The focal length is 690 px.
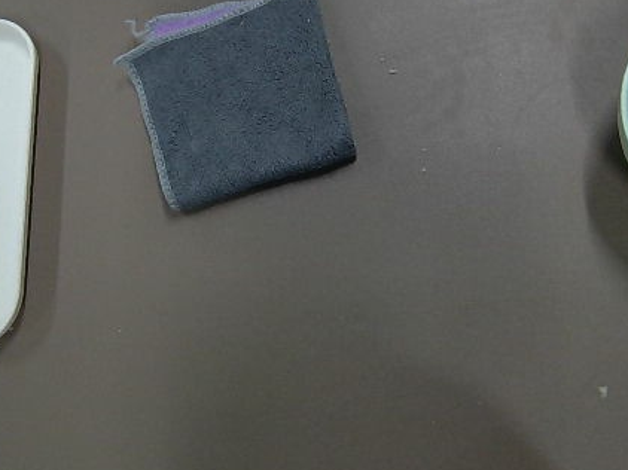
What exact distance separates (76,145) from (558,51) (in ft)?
1.02

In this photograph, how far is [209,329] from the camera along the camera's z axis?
41.3 cm

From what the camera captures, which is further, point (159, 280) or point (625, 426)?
point (159, 280)

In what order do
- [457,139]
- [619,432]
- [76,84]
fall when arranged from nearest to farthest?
[619,432], [457,139], [76,84]

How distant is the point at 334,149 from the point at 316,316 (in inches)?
3.90

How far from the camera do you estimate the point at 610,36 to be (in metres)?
0.41

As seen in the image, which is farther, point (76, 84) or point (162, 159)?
point (76, 84)

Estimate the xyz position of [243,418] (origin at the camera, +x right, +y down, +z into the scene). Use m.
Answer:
(-0.040, 0.105, 0.401)

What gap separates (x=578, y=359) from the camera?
0.38 meters

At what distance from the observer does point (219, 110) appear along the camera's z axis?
42.8 cm

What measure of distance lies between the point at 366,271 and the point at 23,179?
22.8cm

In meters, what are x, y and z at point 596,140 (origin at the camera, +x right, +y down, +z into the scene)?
(0.165, -0.056, 0.401)

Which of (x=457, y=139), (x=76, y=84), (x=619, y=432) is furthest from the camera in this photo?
(x=76, y=84)

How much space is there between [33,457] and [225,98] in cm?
24.3

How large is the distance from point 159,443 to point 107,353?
6.2cm

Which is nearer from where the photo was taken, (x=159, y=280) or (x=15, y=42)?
(x=159, y=280)

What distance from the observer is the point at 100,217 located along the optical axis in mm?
436

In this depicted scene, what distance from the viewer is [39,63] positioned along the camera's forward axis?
1.514 feet

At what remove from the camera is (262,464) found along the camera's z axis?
395 mm

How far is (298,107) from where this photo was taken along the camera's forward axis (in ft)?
1.38

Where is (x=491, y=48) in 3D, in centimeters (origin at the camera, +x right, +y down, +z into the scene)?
(11.0, -11.6, 42.0)

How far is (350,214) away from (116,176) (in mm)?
153

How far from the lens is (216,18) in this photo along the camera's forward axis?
44.0 cm
